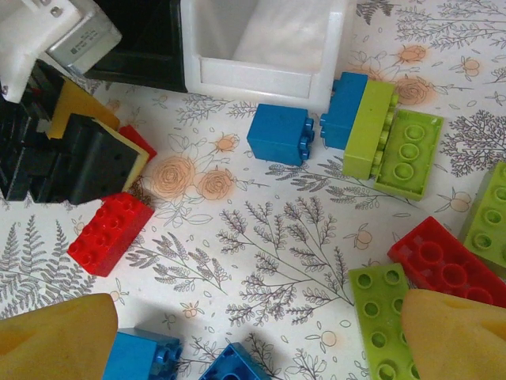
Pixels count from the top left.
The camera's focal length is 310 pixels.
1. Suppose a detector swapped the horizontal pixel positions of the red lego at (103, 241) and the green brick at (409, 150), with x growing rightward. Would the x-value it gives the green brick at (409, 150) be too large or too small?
too small
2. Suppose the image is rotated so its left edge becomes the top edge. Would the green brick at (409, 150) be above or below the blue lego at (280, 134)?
below
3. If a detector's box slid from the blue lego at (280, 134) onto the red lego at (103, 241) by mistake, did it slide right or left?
left
